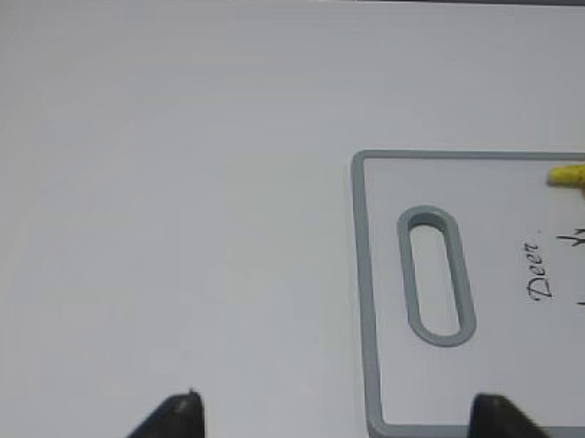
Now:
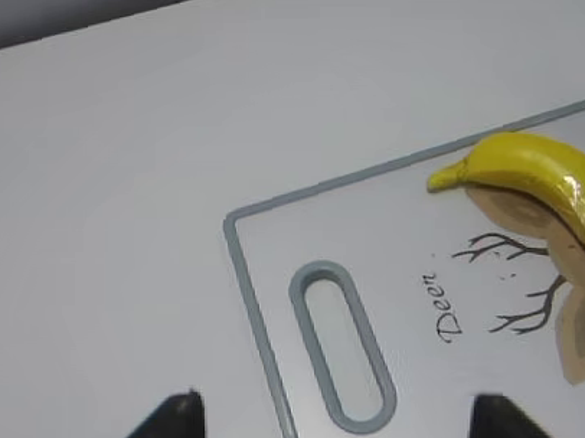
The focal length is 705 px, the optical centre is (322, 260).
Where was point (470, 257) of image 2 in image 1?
[574, 242]
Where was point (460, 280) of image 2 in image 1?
[560, 256]
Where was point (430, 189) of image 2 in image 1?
[549, 181]
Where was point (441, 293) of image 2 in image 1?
[539, 261]
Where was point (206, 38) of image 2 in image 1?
[379, 29]
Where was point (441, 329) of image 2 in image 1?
[532, 288]
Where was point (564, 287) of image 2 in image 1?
out of view
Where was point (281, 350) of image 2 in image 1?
[378, 262]
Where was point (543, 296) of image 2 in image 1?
out of view
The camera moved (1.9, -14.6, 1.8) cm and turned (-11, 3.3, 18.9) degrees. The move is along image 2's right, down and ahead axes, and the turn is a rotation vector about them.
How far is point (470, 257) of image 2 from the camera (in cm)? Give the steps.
In image 1: (574, 242)
Lens distortion: small
Without the rotation = (574, 242) rotated by (11, -3.3, -18.9) degrees = (495, 32)
Parallax in y = 32 - 257 = -225 px
Pixels from centre = 32 - 260 = -228 px
Depth = (focal length × move down - pixels from centre × move ahead) / parallax = (705 × (-14.6) - (-228) × 1.8) / (-225) = (-10293 - (-410.4)) / (-225) = -9882.6 / (-225) = 43.9 cm
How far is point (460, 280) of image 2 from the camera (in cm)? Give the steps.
In image 1: (560, 256)
Lens distortion: small
Without the rotation = (560, 256) rotated by (11, -3.3, -18.9) degrees = (486, 50)
Parallax in y = 50 - 280 = -230 px
Pixels from centre = 50 - 260 = -210 px
Depth = (focal length × move down - pixels from centre × move ahead) / parallax = (705 × (-14.6) - (-210) × 1.8) / (-230) = (-10293 - (-378)) / (-230) = -9915 / (-230) = 43.1 cm
